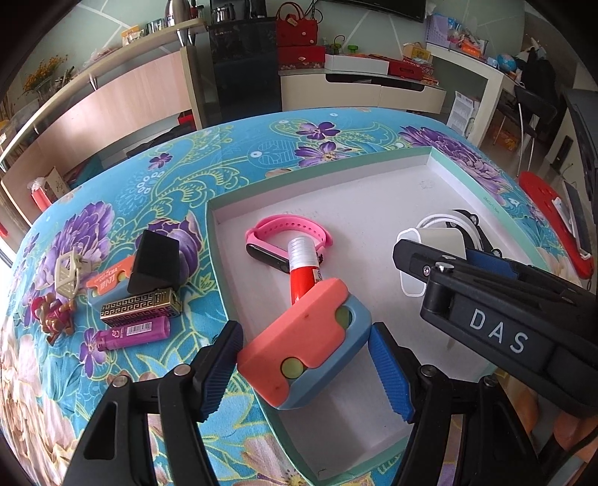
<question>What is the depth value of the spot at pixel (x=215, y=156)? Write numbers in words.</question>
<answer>Twenty-seven centimetres.</answer>
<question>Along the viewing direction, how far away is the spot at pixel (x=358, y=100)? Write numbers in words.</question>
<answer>One hundred fourteen centimetres.</answer>
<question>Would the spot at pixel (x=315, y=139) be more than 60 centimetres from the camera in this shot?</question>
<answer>No.</answer>
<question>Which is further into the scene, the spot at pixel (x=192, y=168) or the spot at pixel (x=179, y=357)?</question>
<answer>The spot at pixel (x=192, y=168).</answer>
